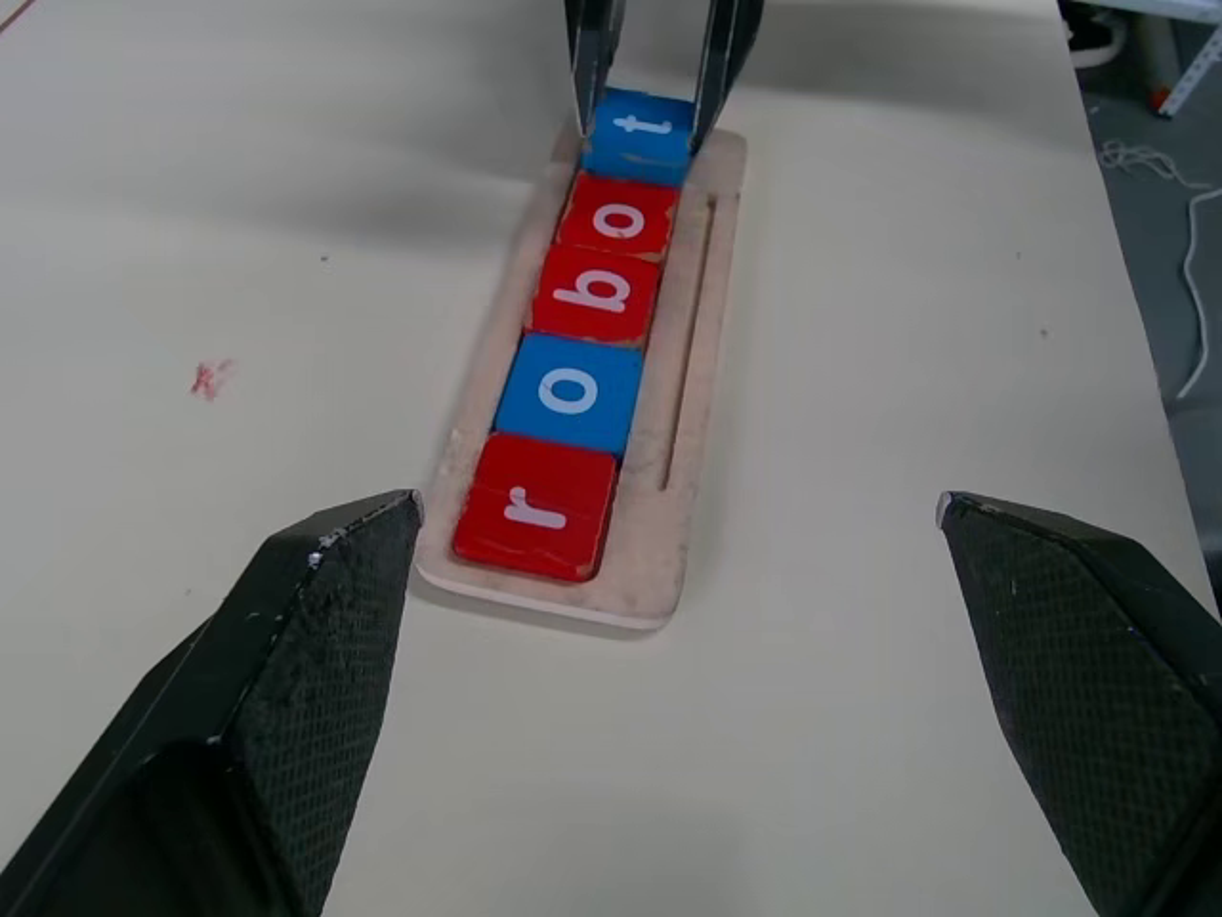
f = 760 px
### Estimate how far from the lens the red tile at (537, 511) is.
approx. 16.5 cm

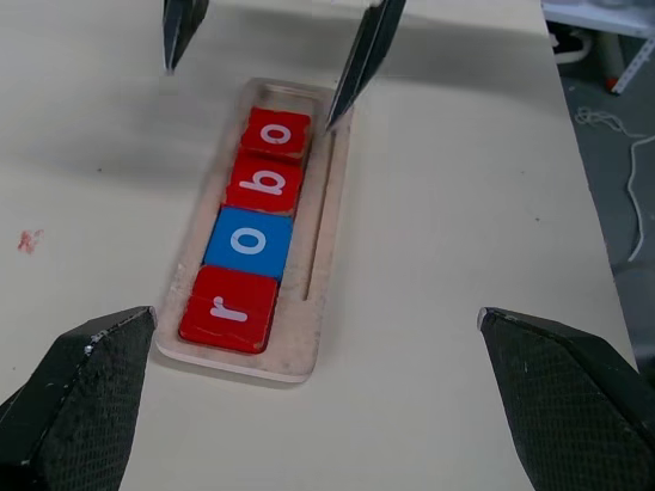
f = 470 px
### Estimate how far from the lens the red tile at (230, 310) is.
approx. 17.2 cm

